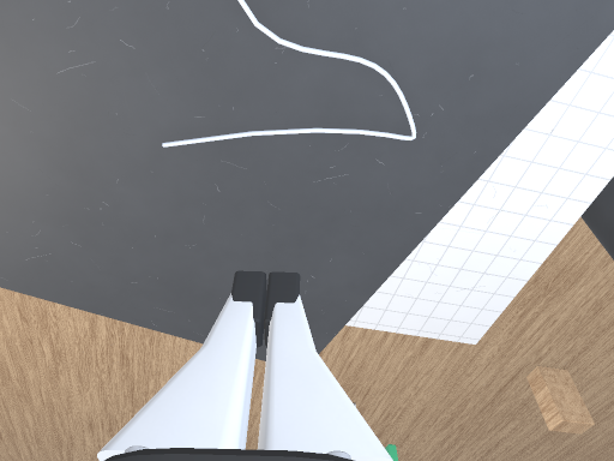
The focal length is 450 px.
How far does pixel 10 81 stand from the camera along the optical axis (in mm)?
313

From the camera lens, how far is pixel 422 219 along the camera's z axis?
15.67 inches

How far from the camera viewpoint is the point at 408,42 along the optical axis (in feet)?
0.984

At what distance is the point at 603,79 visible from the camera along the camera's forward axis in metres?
0.319

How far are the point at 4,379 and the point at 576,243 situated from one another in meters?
2.497

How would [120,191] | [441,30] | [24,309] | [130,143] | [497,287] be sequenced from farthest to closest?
[24,309] > [497,287] > [120,191] > [130,143] > [441,30]

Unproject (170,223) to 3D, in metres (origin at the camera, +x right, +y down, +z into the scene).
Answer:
(-0.120, -0.006, 0.398)

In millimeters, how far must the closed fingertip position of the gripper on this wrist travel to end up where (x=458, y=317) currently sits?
402

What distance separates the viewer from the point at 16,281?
44.3 cm

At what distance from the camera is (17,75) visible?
31.1 cm

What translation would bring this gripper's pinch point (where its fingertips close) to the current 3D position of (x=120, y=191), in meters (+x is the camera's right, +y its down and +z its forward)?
(-0.143, -0.049, 0.239)

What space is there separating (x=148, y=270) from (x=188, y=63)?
212 mm

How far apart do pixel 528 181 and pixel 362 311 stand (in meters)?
0.206

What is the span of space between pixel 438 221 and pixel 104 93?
0.285 meters

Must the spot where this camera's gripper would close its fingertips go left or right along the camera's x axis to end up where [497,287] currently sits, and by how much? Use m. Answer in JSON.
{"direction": "right", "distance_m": 0.204}

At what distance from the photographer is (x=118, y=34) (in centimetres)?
29.4

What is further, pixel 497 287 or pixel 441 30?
pixel 497 287

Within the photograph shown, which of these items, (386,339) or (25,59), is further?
(386,339)

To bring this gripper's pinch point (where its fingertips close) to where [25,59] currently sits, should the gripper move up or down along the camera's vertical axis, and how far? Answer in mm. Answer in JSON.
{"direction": "up", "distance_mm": 131}

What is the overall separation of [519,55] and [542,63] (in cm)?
1.8

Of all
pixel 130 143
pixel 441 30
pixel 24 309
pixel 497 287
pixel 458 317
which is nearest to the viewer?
pixel 441 30

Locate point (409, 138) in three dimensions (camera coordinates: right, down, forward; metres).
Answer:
(0.077, -0.069, 0.343)

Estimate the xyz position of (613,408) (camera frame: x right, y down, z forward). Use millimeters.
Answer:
(1591, 924, 2353)

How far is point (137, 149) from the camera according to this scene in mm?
350

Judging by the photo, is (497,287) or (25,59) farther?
(497,287)

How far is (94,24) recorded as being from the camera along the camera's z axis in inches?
11.43

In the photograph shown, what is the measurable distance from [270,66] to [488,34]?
146 mm
